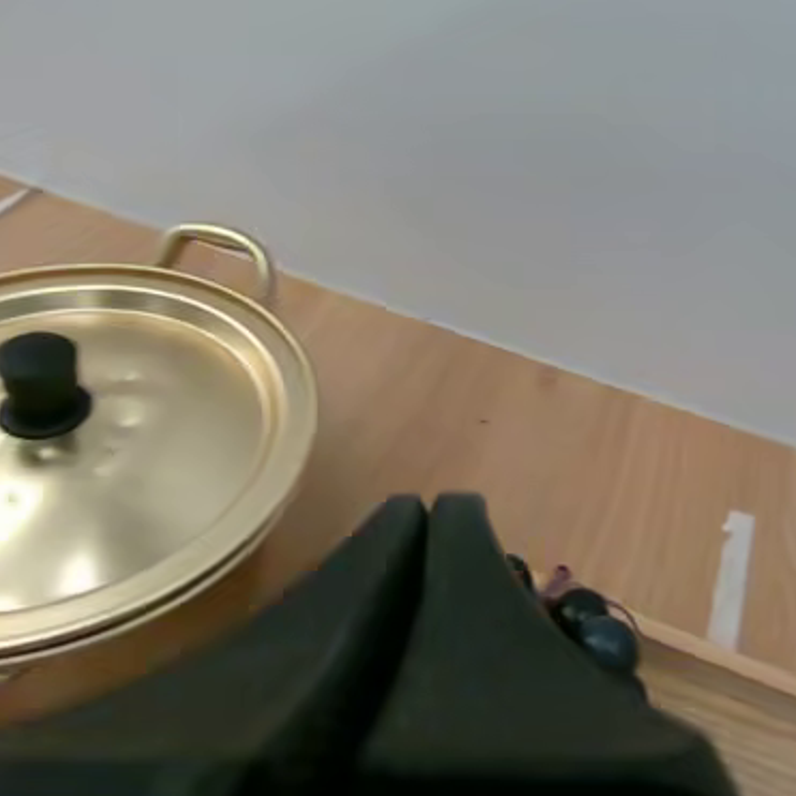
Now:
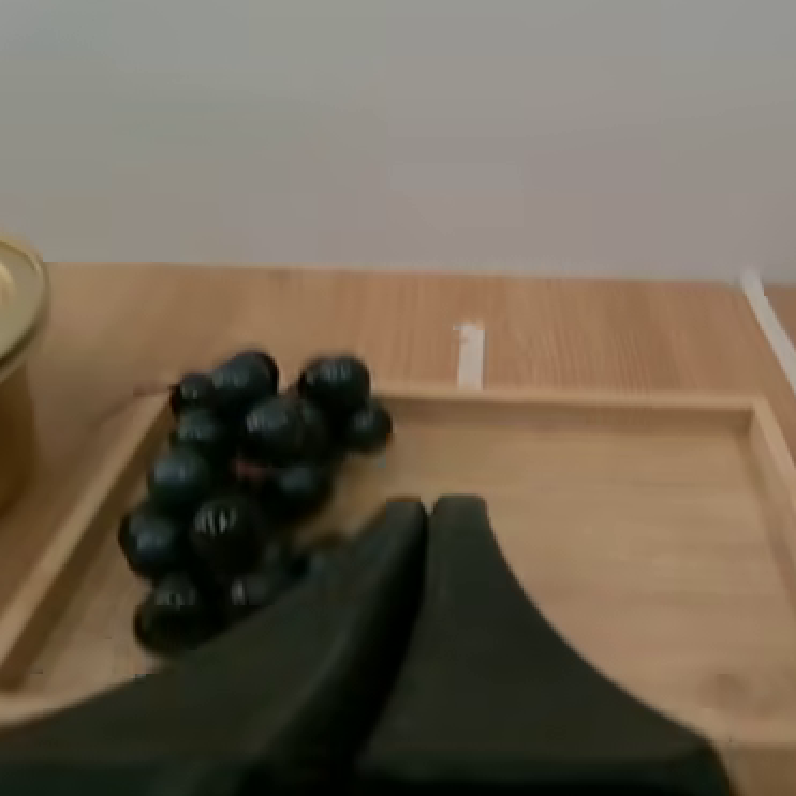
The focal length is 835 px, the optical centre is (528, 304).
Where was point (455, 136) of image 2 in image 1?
[784, 290]
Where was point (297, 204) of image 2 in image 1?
[583, 307]
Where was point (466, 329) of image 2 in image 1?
[734, 518]
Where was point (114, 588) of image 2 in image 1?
out of view
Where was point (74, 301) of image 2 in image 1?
[337, 348]
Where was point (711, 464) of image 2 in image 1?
out of view
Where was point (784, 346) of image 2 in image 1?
out of view
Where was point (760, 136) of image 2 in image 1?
out of view
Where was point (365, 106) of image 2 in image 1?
[692, 232]
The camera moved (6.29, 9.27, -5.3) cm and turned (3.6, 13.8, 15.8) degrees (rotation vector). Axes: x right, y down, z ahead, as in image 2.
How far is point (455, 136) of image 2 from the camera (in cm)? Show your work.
In image 1: (784, 290)
Lens distortion: small
Without the rotation = (784, 290) rotated by (-3.6, -13.8, -15.8) degrees = (572, 302)
Parallax in y = 302 - 136 = 166 px
Pixels from centre = 302 - 304 = -2 px
Depth = (focal length * move down - pixels from centre * move ahead) / parallax = (835 * 9.27 - (-2) * (-5.3)) / 166 = (7740.45 - 10.6) / 166 = 7729.85 / 166 = 46.6 cm
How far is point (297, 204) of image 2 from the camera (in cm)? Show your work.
In image 1: (583, 307)
Lens distortion: small
Without the rotation = (583, 307) rotated by (-3.6, -13.8, -15.8) degrees = (389, 372)
Parallax in y = 372 - 204 = 168 px
Pixels from centre = 372 - 304 = 68 px
Depth = (focal length * move down - pixels from centre * move ahead) / parallax = (835 * 9.27 - 68 * (-5.3)) / 168 = (7740.45 - (-360.4)) / 168 = 8100.85 / 168 = 48.2 cm
